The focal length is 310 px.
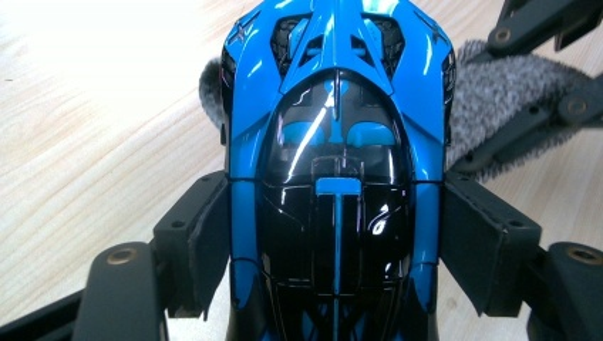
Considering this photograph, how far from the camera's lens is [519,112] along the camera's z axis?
0.111m

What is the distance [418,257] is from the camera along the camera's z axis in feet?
0.259

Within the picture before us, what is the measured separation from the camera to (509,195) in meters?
0.212

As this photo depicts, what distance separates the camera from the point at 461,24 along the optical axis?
11.54 inches

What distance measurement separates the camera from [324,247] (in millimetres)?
74

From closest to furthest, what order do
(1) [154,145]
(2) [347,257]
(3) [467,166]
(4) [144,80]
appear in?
(2) [347,257]
(3) [467,166]
(1) [154,145]
(4) [144,80]

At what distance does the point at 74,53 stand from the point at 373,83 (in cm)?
25.3

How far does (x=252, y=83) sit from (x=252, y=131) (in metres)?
0.013

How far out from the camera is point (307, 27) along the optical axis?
0.081 meters

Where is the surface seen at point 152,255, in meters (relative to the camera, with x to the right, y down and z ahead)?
(-0.030, 0.018, 0.063)

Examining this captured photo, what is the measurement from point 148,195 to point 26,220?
0.218ft

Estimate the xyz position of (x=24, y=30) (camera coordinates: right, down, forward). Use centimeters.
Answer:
(-21.3, -10.8, 23.8)

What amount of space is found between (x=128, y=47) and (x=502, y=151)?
0.261m

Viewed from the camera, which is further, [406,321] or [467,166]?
[467,166]

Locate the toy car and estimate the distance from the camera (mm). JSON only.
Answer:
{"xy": [334, 178], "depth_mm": 75}

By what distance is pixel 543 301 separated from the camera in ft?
0.184

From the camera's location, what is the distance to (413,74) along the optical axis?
8.0 centimetres

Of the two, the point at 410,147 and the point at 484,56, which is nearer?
the point at 410,147
